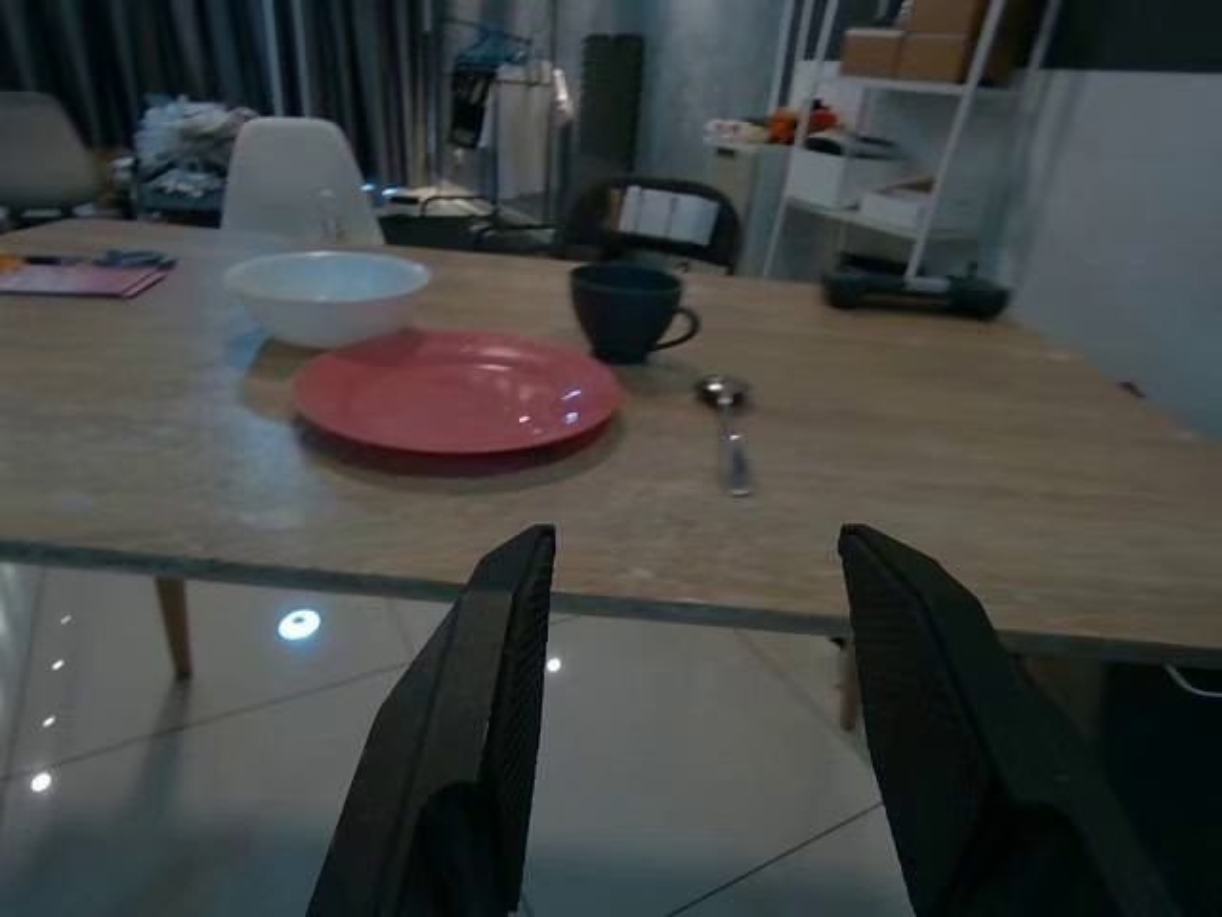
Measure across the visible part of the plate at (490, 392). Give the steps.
Real size ≈ 20.6 cm
Edge pixels: (294, 392), (619, 392)
Apparent size = 619 − 294 = 325 px
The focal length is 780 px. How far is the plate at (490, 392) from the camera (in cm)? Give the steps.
Distance from the camera = focal length × real size ÷ apparent size = 780 × 20.6 ÷ 325 = 49.4 cm
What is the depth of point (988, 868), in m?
0.069
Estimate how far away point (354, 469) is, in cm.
43.3
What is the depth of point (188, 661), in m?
1.259
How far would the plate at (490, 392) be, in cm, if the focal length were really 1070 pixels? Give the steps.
Distance from the camera = focal length × real size ÷ apparent size = 1070 × 20.6 ÷ 325 = 67.8 cm
